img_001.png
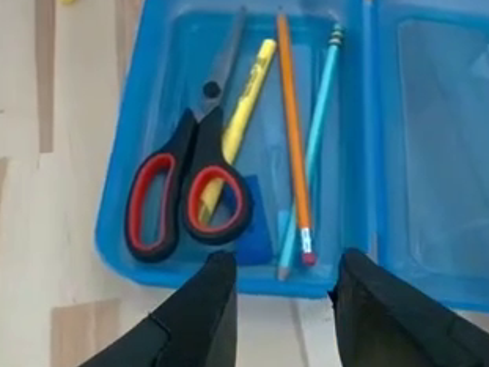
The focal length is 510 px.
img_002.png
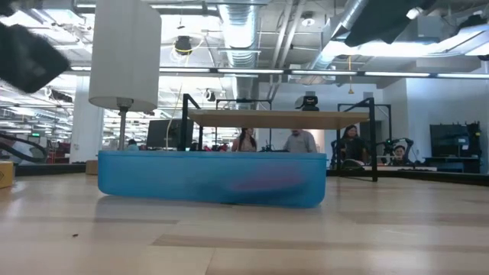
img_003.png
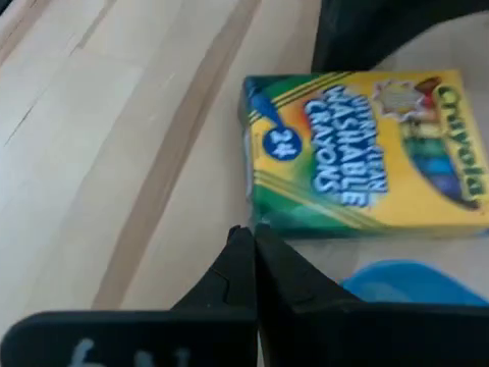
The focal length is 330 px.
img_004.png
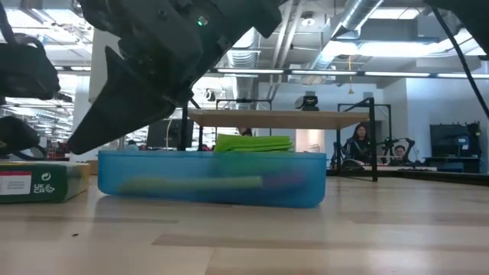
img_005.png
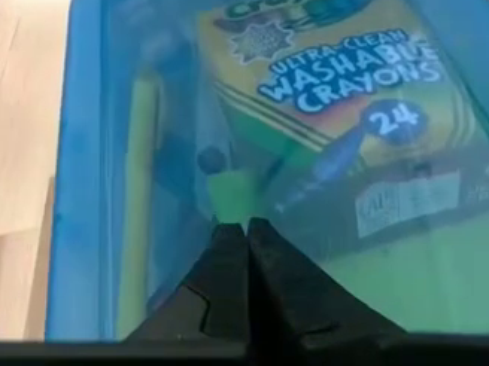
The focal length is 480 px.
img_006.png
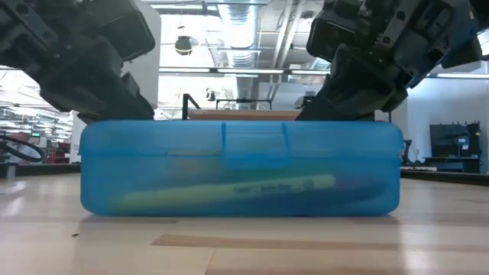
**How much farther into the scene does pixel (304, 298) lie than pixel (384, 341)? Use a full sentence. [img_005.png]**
Pixel (304, 298) is more remote from the camera than pixel (384, 341) by 2.6 cm.

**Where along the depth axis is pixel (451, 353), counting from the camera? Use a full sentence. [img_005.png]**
Relative to the camera, pixel (451, 353) sits at a depth of 3.8 cm.

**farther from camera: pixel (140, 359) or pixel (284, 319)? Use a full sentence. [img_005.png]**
Checking pixel (140, 359) against pixel (284, 319), the farther from the camera turns out to be pixel (284, 319).

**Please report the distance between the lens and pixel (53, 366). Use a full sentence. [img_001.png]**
The picture puts pixel (53, 366) at a depth of 26.2 cm.

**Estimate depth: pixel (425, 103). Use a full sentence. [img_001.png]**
Seen from the camera, pixel (425, 103) lies at a depth of 33.0 cm.

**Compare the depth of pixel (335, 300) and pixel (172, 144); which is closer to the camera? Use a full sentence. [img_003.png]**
Of pixel (335, 300) and pixel (172, 144), the lower depth value goes to pixel (335, 300).

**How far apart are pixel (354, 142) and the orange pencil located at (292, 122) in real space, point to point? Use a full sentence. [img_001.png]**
From pixel (354, 142) to the orange pencil located at (292, 122) it is 4.0 cm.

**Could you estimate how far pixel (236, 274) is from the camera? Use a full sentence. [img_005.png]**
The distance from the camera to pixel (236, 274) is 7.8 cm.

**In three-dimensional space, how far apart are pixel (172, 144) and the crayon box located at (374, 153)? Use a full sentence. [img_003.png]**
A straight line from pixel (172, 144) to the crayon box located at (374, 153) would be 9.1 cm long.

